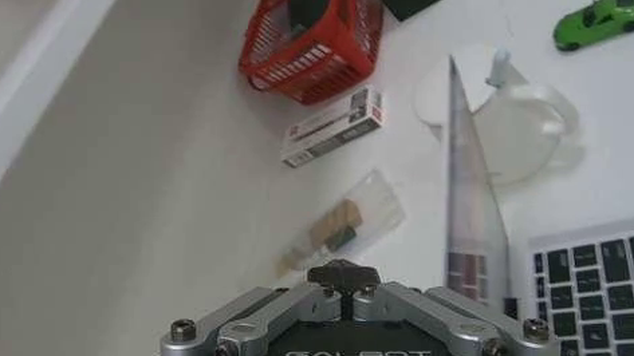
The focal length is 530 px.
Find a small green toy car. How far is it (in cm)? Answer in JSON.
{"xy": [623, 12], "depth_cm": 44.6}
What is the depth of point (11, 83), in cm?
28.8
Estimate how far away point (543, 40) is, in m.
0.524
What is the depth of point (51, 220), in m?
0.489
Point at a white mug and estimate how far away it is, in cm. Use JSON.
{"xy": [522, 119], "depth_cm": 41.1}
